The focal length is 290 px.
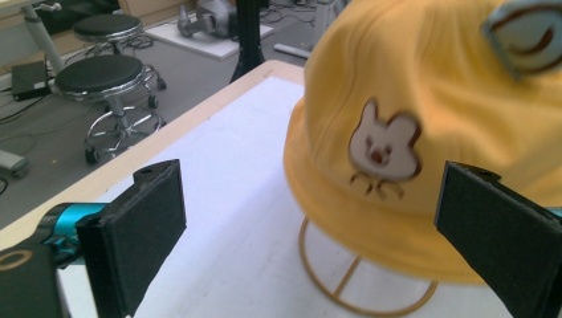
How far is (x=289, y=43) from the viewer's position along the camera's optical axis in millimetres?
2389

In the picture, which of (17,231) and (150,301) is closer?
(150,301)

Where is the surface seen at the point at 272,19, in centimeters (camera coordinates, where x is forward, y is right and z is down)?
(281.9, -8.6, -137.6)

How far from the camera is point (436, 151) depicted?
15.5 centimetres

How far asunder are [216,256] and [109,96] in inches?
38.43

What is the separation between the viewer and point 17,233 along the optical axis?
14.17 inches

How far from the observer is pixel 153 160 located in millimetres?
437

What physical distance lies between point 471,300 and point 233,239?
26.2 cm

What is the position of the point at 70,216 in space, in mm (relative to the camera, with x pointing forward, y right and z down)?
(69, -51, 14)

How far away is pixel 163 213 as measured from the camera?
8.0cm

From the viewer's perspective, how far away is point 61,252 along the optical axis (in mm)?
63

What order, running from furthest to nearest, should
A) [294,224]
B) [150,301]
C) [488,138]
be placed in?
[294,224] > [150,301] > [488,138]

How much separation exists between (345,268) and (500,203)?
0.273m

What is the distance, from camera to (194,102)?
1704 mm

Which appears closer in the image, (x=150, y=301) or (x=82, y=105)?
(x=150, y=301)

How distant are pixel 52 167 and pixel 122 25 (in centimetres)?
75.7

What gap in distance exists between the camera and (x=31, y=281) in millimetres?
51

